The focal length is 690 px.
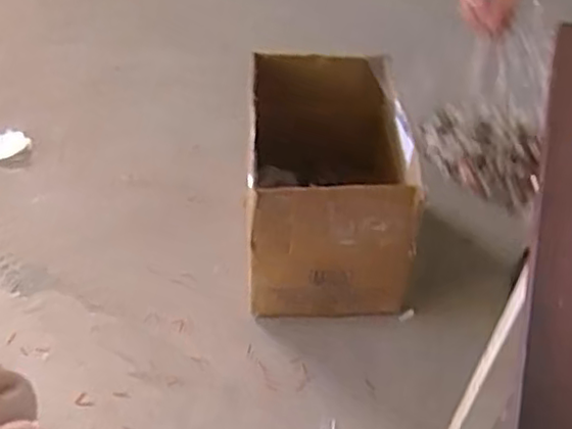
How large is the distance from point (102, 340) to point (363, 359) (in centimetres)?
44.5

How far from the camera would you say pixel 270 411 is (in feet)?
3.663

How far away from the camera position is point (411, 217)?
3.547 feet

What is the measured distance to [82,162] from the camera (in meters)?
1.547

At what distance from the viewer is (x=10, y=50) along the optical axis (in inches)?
72.91

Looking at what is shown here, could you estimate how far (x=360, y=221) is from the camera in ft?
3.554

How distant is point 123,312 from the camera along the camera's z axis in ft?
4.072

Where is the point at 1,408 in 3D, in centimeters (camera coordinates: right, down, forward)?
(-12.9, 8.8, 32.8)

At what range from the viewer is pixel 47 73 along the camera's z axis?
1.728m

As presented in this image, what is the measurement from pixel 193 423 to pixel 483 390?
18.40 inches

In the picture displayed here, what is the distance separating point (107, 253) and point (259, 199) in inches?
16.55

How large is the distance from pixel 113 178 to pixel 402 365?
28.14 inches

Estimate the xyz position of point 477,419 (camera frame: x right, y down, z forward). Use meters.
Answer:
(0.237, 0.253, 0.850)

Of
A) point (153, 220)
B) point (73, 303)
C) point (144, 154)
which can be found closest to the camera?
point (73, 303)

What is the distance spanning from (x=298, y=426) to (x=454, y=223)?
21.12 inches

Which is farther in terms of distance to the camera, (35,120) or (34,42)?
(34,42)

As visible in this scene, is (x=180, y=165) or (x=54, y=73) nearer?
(x=180, y=165)

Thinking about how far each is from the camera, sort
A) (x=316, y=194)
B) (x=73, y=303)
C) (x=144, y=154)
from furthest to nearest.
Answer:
(x=144, y=154) → (x=73, y=303) → (x=316, y=194)

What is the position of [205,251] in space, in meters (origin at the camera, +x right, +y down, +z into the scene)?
(-0.150, 0.070, 1.318)

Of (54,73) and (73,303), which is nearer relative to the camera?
(73,303)

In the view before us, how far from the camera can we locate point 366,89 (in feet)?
4.339

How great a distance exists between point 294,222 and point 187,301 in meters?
0.290

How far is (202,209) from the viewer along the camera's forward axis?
1400 mm
